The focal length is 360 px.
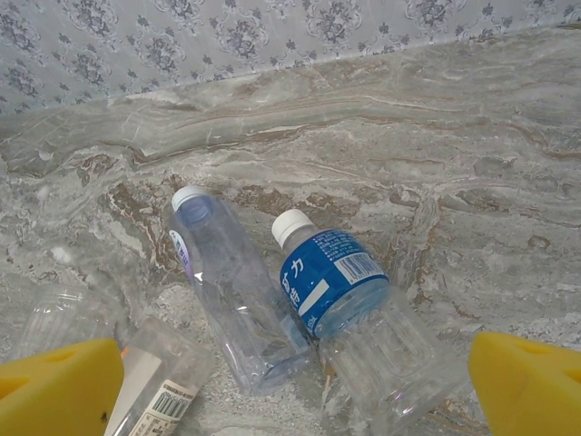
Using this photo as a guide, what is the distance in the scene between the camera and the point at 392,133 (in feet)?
1.155

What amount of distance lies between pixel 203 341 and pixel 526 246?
10.17 inches

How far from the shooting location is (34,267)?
361mm

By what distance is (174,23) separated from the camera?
435 mm

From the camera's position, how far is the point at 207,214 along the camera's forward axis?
11.20 inches

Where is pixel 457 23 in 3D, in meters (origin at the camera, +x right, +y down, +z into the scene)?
(0.197, -0.231, 0.416)

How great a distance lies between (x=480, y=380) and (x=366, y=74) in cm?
38.4

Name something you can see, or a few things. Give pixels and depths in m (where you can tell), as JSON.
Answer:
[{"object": "clear white-capped bottle", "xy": [237, 291]}, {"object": "blue-labelled bottle", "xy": [336, 282], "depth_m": 0.212}, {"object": "barcode label", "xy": [167, 404], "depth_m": 0.217}]

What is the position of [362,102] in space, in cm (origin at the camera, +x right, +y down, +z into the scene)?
(7.7, -12.7, 38.6)

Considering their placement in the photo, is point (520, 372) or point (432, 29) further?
point (432, 29)

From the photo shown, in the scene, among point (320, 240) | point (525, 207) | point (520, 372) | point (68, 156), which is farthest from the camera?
point (68, 156)

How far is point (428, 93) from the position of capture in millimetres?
372

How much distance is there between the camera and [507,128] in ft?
1.067

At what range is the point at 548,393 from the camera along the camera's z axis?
0.066 metres

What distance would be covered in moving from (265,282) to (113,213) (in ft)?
0.718

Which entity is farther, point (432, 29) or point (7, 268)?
point (432, 29)

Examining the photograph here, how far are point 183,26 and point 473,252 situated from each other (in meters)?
0.417

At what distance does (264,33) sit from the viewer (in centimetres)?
43.9
